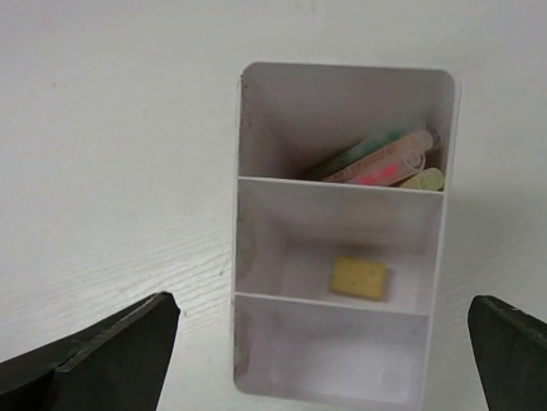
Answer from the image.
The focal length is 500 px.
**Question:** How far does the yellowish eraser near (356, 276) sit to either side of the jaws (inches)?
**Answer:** Right: 0.8 in

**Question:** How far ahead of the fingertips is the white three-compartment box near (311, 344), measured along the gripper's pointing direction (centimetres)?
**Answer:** 6.9 cm

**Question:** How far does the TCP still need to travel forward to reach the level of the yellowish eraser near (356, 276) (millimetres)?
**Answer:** 99 mm

